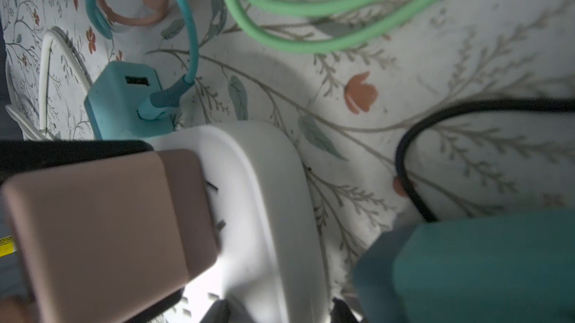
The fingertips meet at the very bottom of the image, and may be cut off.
1. Relative to my gripper, is the pink plug @ (106, 240) on the left or the right?
A) left
B) right
A) left
2. What's the left/right, up/down, in/out move that gets the jaws onto the white socket @ (268, 207)?
A) 0.3 cm left, then 4.4 cm up, then 0.3 cm forward
B) 0.3 cm left, then 4.4 cm down, then 0.3 cm forward
A) 0.3 cm left, then 4.4 cm up, then 0.3 cm forward
3. Which vertical way does the arm shift, in its camera's picture, to aim straight at the pink plug @ (106, 240)?
A) up
B) down
A) up
4. How far from the camera would you say the pink plug @ (106, 240) is?
A) 0.7 cm
B) 6.1 cm
C) 1.5 cm
D) 3.0 cm
B) 6.1 cm
